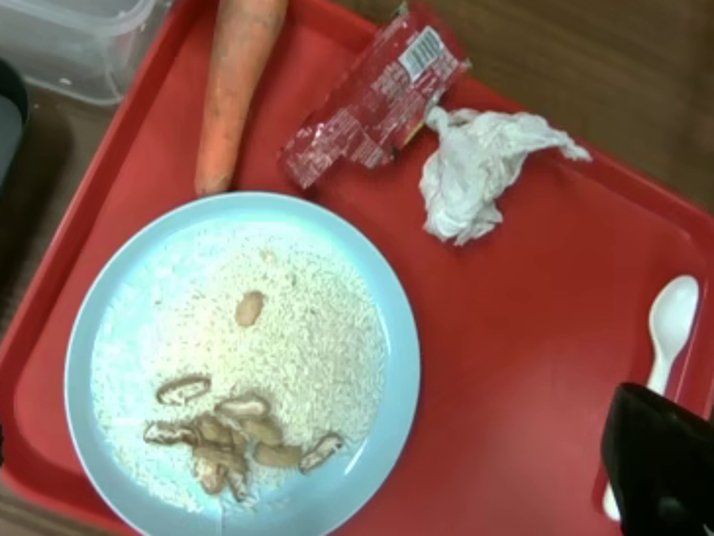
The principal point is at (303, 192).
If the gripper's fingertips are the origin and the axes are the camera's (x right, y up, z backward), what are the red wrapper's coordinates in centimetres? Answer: [3.6, 7.1, -25.8]
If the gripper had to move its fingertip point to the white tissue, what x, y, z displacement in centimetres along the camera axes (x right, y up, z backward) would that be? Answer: [10.9, 6.4, -27.1]
